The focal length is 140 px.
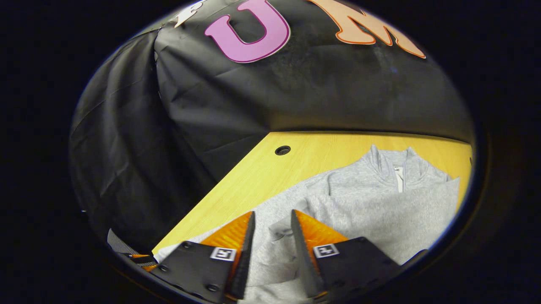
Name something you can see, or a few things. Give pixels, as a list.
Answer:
- zipped collar (397, 166)
- sleeve cuff (281, 228)

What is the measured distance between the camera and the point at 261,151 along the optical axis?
502mm

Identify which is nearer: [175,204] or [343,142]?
[343,142]

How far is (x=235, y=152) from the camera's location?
0.649 m

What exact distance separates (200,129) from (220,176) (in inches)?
13.38

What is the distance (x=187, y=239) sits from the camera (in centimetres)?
21.9

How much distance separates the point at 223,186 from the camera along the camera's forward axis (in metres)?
0.388

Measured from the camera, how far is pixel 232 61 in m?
0.372

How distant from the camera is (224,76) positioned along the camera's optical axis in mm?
425

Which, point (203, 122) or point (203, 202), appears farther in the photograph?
point (203, 122)

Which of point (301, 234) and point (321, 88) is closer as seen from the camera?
point (301, 234)

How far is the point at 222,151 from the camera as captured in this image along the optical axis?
2.149ft

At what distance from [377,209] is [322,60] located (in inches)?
17.08

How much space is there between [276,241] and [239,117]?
0.521m

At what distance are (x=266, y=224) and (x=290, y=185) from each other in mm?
124

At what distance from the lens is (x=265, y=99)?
1.516 ft

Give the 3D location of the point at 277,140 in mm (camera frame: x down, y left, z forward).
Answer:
(-67, -25, 526)

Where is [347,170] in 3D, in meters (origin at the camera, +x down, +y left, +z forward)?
(0.040, -0.174, 0.273)
